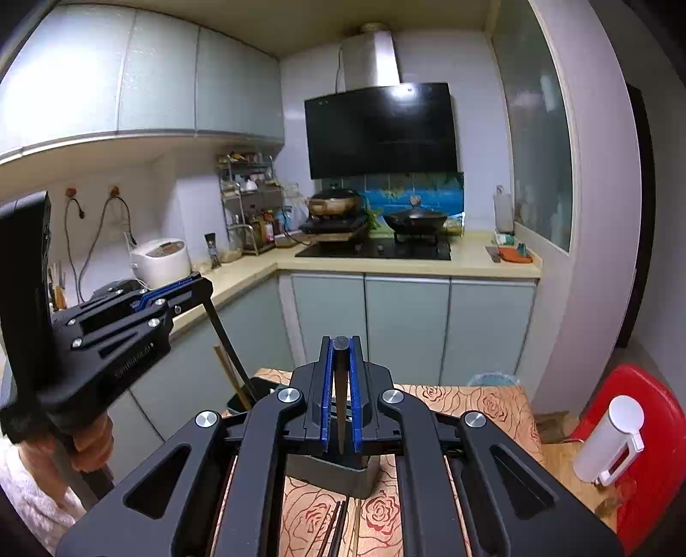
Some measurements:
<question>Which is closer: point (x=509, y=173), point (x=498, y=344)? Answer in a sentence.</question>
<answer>Point (x=498, y=344) is in front.</answer>
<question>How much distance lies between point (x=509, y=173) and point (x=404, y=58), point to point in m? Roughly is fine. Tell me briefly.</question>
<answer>0.93 m or so.</answer>
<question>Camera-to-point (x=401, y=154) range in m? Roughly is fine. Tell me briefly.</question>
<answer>1.28 m.</answer>
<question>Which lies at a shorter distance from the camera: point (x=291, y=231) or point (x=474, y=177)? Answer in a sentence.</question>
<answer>That's point (x=474, y=177).</answer>
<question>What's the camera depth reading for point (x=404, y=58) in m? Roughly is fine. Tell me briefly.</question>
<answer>Close to 1.12 m.</answer>
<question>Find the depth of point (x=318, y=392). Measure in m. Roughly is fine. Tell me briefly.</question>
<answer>0.08 m or so.</answer>
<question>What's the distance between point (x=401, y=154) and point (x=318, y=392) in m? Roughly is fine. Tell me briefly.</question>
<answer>Close to 1.43 m.</answer>
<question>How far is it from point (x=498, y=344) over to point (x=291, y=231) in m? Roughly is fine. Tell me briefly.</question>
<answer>1.31 m or so.</answer>
